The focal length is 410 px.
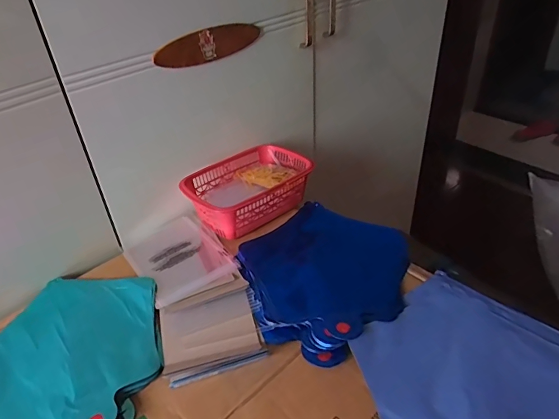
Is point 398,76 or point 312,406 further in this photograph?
point 398,76

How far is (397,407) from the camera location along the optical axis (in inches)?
17.28

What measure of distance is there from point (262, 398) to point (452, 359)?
213 mm

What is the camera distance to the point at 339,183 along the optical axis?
1469 millimetres

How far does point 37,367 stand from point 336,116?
1.111m

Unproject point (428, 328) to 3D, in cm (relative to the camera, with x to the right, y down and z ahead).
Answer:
(17.5, 14.0, 50.5)

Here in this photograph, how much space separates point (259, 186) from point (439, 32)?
0.707 m

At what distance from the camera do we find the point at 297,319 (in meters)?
0.522

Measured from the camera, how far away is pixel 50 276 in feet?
2.022

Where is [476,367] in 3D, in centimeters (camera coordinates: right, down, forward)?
(21.2, 17.0, 46.9)

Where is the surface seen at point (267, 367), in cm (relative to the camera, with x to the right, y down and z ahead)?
(-1.6, 18.3, 48.2)

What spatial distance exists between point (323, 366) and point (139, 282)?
0.284 m

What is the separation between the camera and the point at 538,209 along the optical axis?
1.787 metres

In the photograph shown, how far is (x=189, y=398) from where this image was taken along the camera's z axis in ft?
1.490

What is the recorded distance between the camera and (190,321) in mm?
530

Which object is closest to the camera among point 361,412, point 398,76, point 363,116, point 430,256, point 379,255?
point 361,412

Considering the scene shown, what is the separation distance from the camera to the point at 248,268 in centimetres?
60.4

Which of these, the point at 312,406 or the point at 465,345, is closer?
the point at 312,406

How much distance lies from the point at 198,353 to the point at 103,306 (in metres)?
0.161

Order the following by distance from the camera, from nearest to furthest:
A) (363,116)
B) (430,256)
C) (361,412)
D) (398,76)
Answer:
(361,412)
(430,256)
(398,76)
(363,116)

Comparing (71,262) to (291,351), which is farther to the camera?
(71,262)

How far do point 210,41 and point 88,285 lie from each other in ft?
1.378

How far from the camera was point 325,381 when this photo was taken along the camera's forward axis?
0.465 m
